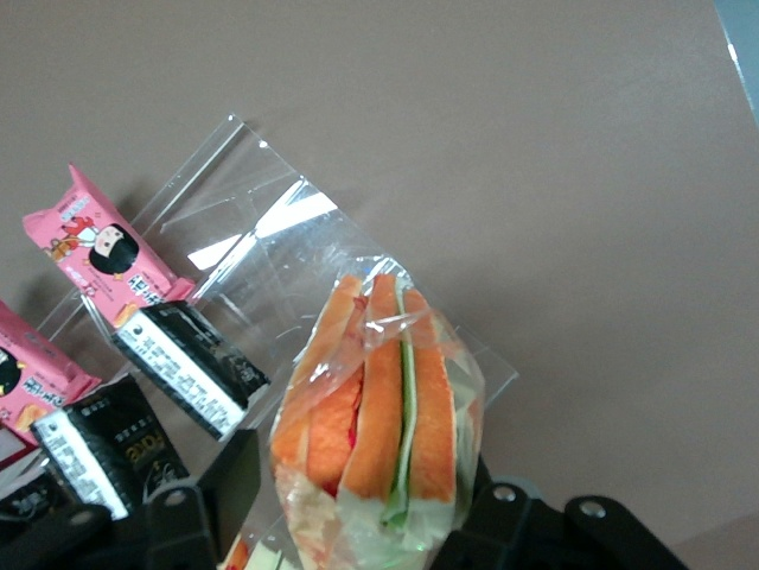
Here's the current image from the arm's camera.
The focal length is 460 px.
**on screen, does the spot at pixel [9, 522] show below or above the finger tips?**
below

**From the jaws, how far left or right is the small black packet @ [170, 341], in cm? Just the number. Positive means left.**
9.5

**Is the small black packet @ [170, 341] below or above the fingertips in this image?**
above

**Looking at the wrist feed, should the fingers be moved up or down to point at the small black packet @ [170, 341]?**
up

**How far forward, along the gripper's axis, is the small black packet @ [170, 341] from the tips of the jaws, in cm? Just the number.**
6.9

